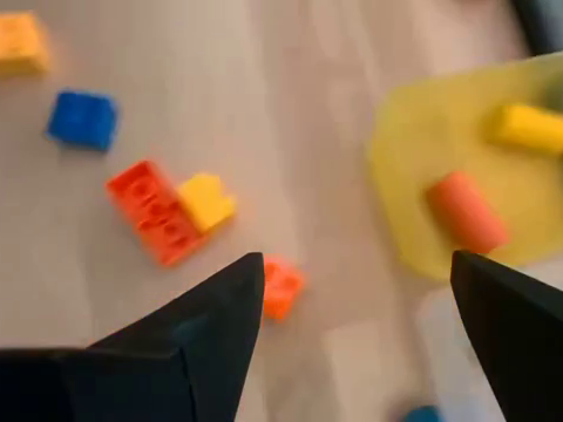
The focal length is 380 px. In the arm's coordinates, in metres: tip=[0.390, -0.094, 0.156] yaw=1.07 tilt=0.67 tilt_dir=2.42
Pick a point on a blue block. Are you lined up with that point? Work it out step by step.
Blue block: pixel (83, 120)
Spot straight below the gripper: (294, 302)
Gap right in the image ≈ -0.141 m
Gap up in the image ≈ 0.109 m
Image right, in the arm's axes = (cos(yaw), sin(yaw)) = (cos(1.07), sin(1.07)) = (0.480, 0.877)
Image up, in the arm's axes = (-sin(yaw), cos(yaw)) = (-0.877, 0.480)
Move = gap right * image right + gap up * image up = -0.141 * (0.480, 0.877) + 0.109 * (-0.877, 0.480) = (-0.163, -0.071) m
Goal = tip + move = (0.390, -0.094) + (-0.163, -0.071) = (0.227, -0.165) m
Distance to move = sqrt((-0.163)^2 + (-0.071)^2) = 0.178 m
Lined up (within 0.02 m)? 0.178 >= 0.02, so no
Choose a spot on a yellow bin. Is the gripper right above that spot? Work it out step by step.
Yellow bin: pixel (496, 164)
Spot straight below the gripper: (294, 302)
Gap right in the image ≈ 0.165 m
Gap up in the image ≈ 0.113 m
Image right, in the arm's axes = (cos(yaw), sin(yaw)) = (cos(1.07), sin(1.07)) = (0.480, 0.877)
Image up, in the arm's axes = (-sin(yaw), cos(yaw)) = (-0.877, 0.480)
Move = gap right * image right + gap up * image up = 0.165 * (0.480, 0.877) + 0.113 * (-0.877, 0.480) = (-0.020, 0.199) m
Goal = tip + move = (0.390, -0.094) + (-0.020, 0.199) = (0.370, 0.105) m
Distance to move = sqrt((-0.020)^2 + 0.199^2) = 0.200 m
Lined up (within 0.02 m)? 0.200 >= 0.02, so no
